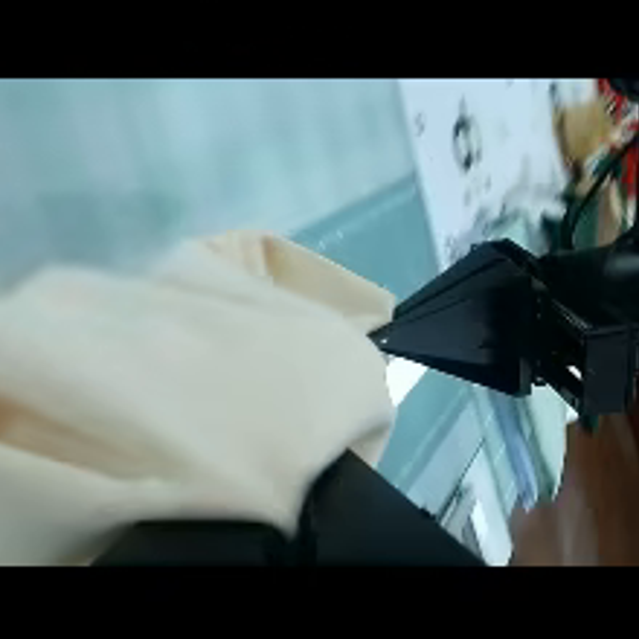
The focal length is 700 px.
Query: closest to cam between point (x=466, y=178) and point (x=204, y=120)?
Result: point (x=204, y=120)
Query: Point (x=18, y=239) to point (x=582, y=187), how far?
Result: 1121 millimetres
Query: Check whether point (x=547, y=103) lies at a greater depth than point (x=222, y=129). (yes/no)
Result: yes
